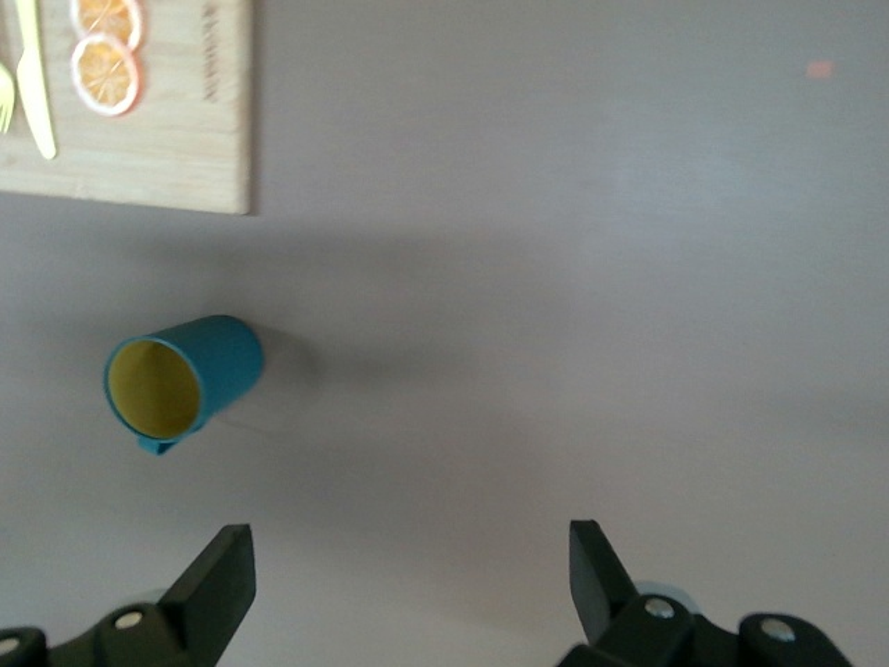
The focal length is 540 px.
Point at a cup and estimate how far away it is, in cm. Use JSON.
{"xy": [174, 375], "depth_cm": 44.7}
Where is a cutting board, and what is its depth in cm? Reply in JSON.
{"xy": [177, 153], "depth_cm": 42.9}
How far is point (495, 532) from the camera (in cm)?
47.3
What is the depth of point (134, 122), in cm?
42.8
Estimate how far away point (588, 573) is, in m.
0.128
